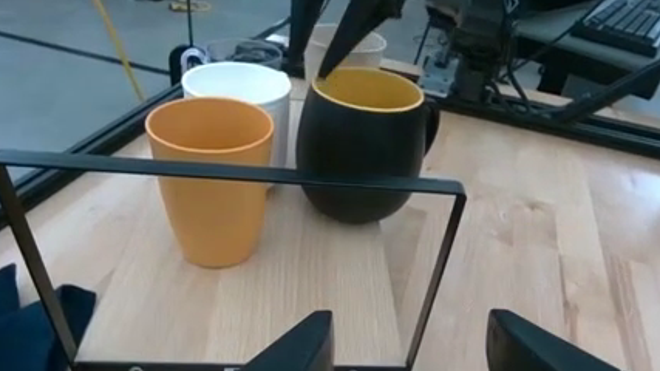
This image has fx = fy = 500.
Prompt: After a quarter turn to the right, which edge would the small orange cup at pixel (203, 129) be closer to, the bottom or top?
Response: top

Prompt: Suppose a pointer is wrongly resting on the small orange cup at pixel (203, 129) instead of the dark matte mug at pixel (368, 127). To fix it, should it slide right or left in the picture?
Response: right

